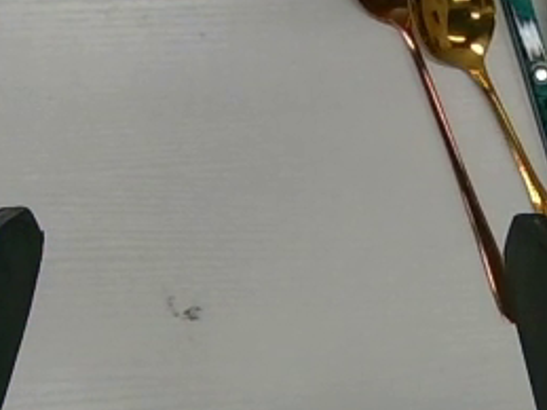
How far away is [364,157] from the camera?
39.3cm

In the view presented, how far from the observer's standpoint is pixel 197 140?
38.6 cm

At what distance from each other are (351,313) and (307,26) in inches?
5.42

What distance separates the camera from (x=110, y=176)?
1.259 ft

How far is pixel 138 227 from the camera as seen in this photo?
1.267 feet

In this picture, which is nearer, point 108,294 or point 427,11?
point 427,11

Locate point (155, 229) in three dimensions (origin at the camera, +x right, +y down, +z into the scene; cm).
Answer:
(-5.4, 1.1, 38.7)

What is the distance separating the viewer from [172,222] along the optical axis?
1.271ft

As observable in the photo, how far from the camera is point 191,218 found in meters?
0.39

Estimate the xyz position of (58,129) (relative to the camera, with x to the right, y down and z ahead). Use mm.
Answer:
(-98, -35, 381)

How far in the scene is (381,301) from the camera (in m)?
0.40

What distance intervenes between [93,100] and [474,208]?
0.614 feet

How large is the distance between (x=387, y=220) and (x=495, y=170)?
0.192 feet

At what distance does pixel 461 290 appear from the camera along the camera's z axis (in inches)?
15.75

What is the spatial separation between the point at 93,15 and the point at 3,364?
268mm

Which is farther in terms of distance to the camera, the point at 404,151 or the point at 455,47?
the point at 404,151

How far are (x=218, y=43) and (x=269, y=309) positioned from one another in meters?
0.13

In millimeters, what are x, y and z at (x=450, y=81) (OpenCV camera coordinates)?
(86, -60, 394)

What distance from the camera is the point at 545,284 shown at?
12.9 centimetres

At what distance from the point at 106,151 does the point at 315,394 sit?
0.492 ft

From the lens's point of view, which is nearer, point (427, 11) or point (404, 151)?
point (427, 11)
